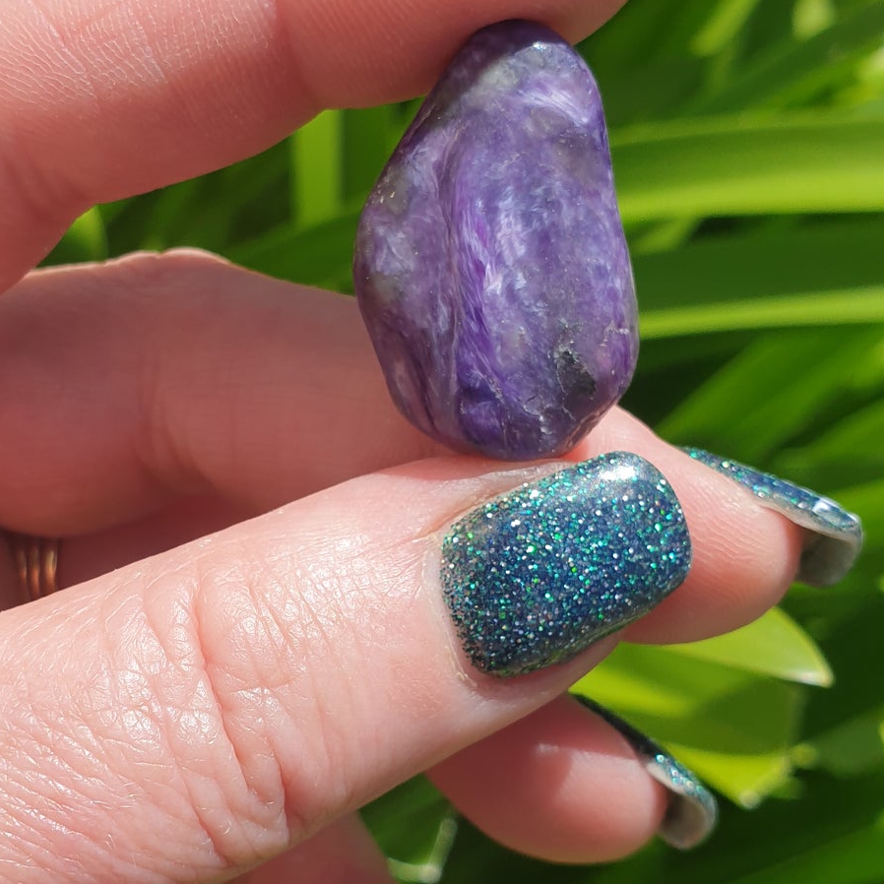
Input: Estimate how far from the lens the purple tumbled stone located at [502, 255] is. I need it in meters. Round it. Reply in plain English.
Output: The camera is separated from the purple tumbled stone located at [502, 255] by 0.12m.
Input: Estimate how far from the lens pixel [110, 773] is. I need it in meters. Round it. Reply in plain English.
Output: The camera is separated from pixel [110, 773] by 0.11m.
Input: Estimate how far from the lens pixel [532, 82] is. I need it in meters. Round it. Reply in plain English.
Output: The camera is separated from pixel [532, 82] by 0.12m.
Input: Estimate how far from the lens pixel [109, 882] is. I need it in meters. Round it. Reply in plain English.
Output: The camera is separated from pixel [109, 882] by 0.11m.
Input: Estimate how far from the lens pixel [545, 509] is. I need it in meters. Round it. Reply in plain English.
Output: The camera is separated from pixel [545, 509] by 0.12m.
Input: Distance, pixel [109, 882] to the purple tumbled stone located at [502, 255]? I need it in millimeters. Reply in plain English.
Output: Pixel [109, 882] and the purple tumbled stone located at [502, 255] are 46mm apart.
